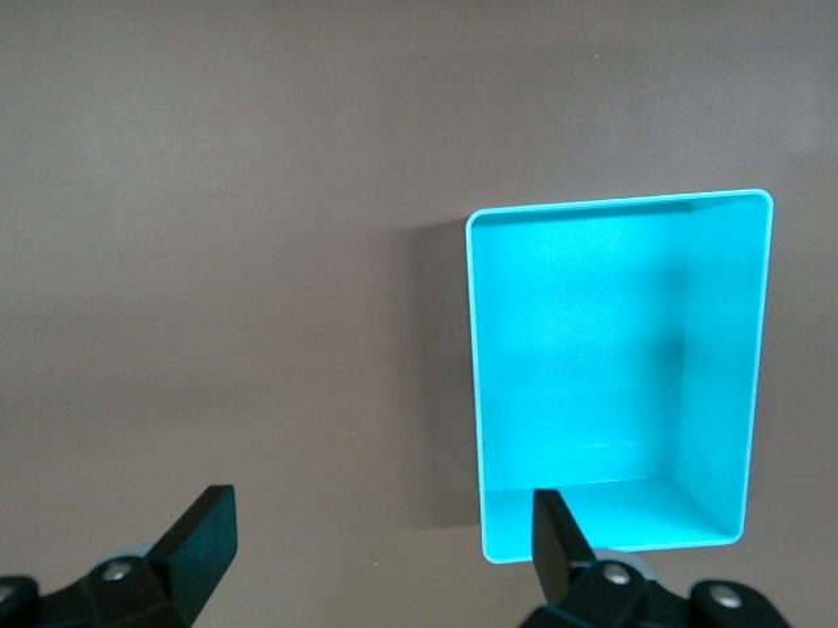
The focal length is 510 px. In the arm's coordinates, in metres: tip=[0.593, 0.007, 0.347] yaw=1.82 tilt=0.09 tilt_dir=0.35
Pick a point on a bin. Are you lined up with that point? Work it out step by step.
Bin: pixel (752, 380)
Where the gripper would land: (404, 303)
Gap right in the image: about 0.299 m
Gap up in the image: about -0.053 m
Image right, in the arm's axes = (cos(yaw), sin(yaw)) = (cos(1.82), sin(1.82)) = (-0.247, 0.969)
Image up, in the arm's axes = (-sin(yaw), cos(yaw)) = (-0.969, -0.247)
Move = gap right * image right + gap up * image up = 0.299 * (-0.247, 0.969) + (-0.053) * (-0.969, -0.247) = (-0.022, 0.303) m
Target = tip + move = (0.593, 0.007) + (-0.022, 0.303) = (0.571, 0.310) m
Distance to move = sqrt((-0.022)^2 + 0.303^2) = 0.304 m
Lined up (within 0.02 m)? 0.304 >= 0.02, so no
